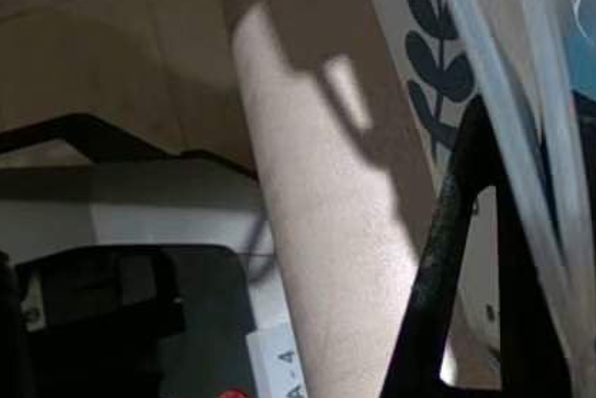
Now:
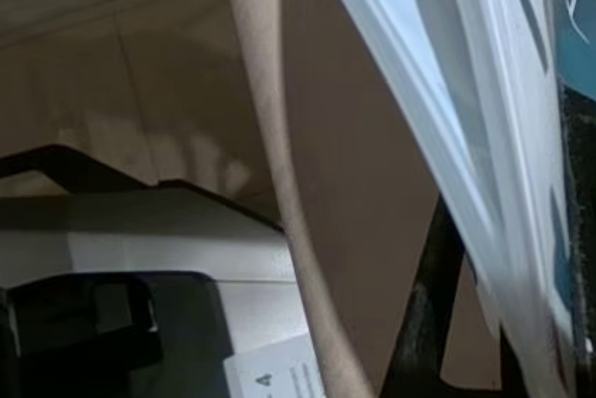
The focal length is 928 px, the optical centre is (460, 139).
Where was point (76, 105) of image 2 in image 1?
[105, 69]
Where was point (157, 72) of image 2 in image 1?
[186, 36]
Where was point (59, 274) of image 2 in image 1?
[81, 246]
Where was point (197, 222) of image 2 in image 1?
[222, 194]
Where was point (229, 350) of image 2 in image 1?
[252, 325]
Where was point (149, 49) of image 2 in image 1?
[178, 12]
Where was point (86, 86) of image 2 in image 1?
[115, 50]
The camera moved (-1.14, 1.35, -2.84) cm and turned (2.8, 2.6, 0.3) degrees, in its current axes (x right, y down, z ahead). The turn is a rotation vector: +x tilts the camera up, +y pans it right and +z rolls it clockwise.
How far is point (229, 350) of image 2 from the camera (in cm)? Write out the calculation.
Match in image 1: (252, 325)
Lens distortion: small
Without the rotation = (252, 325) rotated by (-2.8, -2.6, -0.3) degrees = (206, 376)
Parallax in y = 376 - 350 = 26 px
Pixels from centre = 376 - 139 = 237 px
Depth = (focal length * move down - pixels from centre * move ahead) / parallax = (928 * 1.35 - 237 * (-2.84)) / 26 = (1252.8 - (-673.08)) / 26 = 1925.88 / 26 = 74.1 cm
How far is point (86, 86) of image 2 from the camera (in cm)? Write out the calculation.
Match in image 1: (115, 50)
Lens distortion: small
Without the rotation = (115, 50) rotated by (-2.8, -2.6, -0.3) degrees = (67, 96)
Parallax in x = 67 - 86 = -19 px
Pixels from centre = 67 - 460 = -393 px
Depth = (focal length * move right - pixels from centre * move ahead) / parallax = (928 * (-1.14) - (-393) * (-2.84)) / (-19) = (-1057.92 - 1116.12) / (-19) = -2174.04 / (-19) = 114.4 cm
